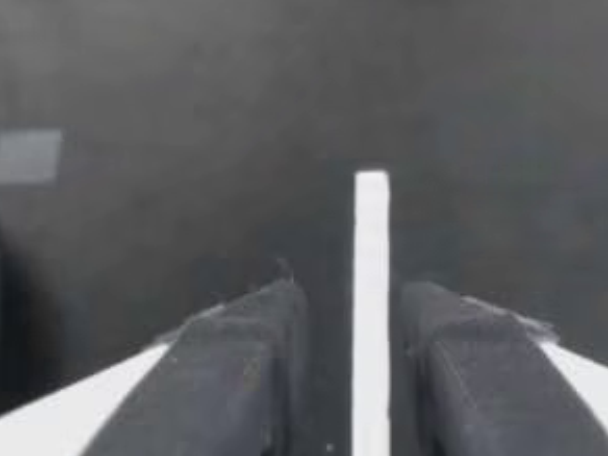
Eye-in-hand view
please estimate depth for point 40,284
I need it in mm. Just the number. 387
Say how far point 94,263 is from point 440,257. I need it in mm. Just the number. 100
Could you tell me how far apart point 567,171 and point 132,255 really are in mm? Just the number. 129
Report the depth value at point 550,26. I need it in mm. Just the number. 413
